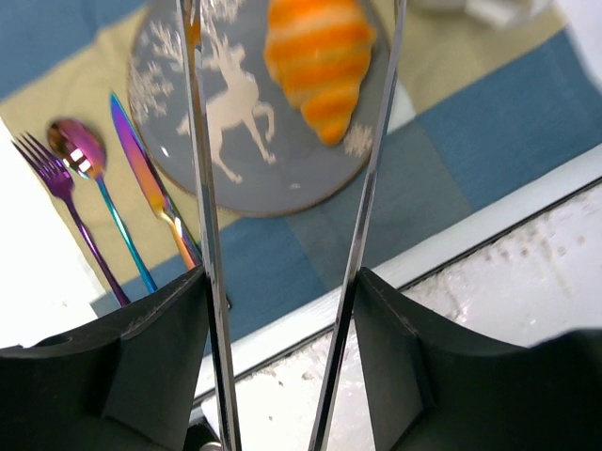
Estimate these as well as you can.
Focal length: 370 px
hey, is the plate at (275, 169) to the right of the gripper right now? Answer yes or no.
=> no
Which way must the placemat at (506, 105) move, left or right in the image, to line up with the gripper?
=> left
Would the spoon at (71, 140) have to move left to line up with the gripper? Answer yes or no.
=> no
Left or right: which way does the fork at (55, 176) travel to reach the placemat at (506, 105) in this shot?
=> right
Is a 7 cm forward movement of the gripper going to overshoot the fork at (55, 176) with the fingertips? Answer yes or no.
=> no
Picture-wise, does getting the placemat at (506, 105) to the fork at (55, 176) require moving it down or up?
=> down
